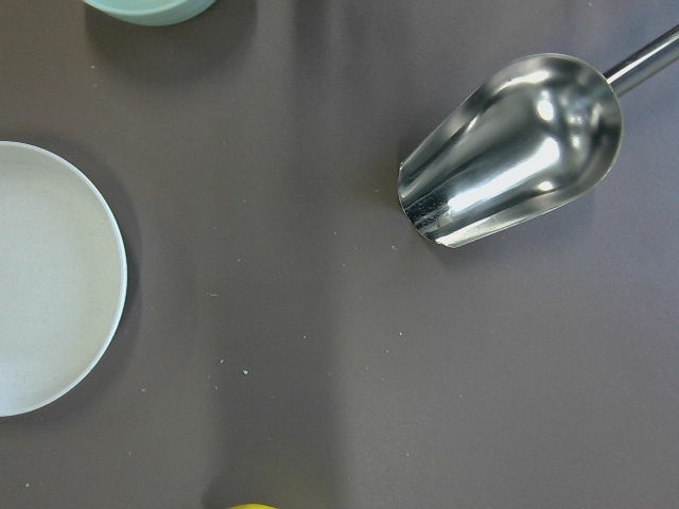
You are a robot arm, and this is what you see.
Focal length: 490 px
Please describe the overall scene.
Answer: A shiny metal scoop lies on a dark grey surface at the upper right, and part of a round white dish is visible at the left. A pale green item is cut off by the top edge, and a small part of a yellow object appears at the bottom. Small light specks are scattered across the surface.
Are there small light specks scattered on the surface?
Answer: Yes, there are several.
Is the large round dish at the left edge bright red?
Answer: No, it is white.
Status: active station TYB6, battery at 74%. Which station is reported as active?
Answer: TYB6
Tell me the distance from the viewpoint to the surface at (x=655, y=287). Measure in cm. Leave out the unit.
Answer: 34.3
